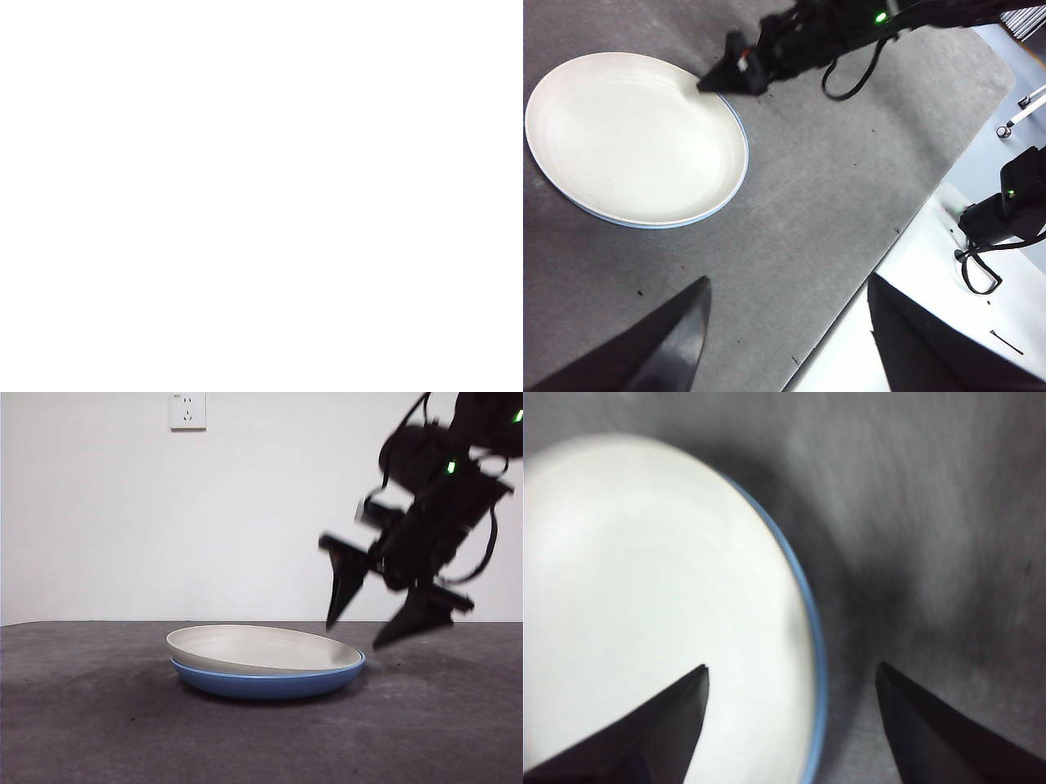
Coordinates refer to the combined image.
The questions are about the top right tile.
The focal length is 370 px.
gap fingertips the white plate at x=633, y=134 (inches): 12.9
